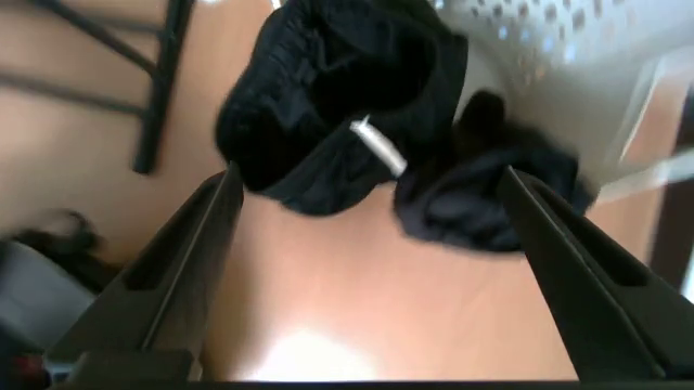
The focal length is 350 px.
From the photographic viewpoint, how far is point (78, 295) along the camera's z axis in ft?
1.533

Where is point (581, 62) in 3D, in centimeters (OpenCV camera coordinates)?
(33.2, -18.7, 49.3)

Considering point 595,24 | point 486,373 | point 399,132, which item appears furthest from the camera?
point 486,373

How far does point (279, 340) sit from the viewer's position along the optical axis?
688mm

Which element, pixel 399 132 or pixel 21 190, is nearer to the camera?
pixel 399 132

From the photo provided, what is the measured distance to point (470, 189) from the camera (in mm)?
352

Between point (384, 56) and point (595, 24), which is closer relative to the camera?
point (384, 56)

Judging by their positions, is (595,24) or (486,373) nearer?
(595,24)

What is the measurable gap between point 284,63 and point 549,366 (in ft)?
2.368

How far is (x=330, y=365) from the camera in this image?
26.87 inches

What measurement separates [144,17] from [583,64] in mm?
810

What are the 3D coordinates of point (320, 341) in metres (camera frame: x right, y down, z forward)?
(-0.049, 0.287, 0.685)

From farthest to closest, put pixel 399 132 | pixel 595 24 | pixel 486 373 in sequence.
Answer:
pixel 486 373, pixel 595 24, pixel 399 132

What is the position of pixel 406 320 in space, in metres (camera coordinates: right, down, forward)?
(0.117, 0.243, 0.683)

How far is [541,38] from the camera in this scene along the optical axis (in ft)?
1.805

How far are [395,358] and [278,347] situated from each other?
22.8 centimetres

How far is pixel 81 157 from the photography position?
0.718 m

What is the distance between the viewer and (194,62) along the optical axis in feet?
2.360

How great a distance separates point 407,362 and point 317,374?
17.6 centimetres

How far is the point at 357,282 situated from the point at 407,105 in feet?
1.504

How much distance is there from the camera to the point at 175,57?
708 millimetres

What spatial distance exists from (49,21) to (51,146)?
0.872 feet

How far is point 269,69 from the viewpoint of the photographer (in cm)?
33.4
